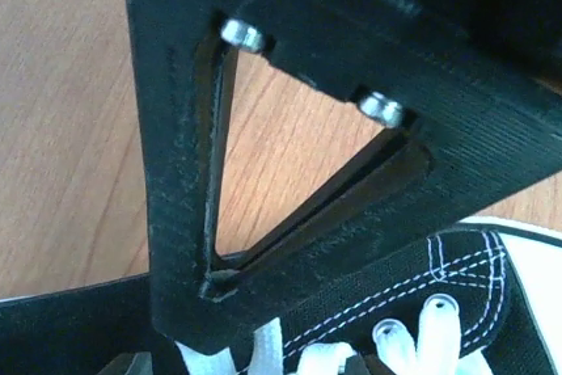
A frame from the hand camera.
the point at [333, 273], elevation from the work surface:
0.101 m
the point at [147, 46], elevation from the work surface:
0.125 m
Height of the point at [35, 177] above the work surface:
0.000 m
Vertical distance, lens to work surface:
0.184 m
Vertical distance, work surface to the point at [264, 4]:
0.134 m
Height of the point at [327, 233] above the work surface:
0.107 m
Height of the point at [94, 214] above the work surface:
0.000 m
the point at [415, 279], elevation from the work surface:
0.033 m
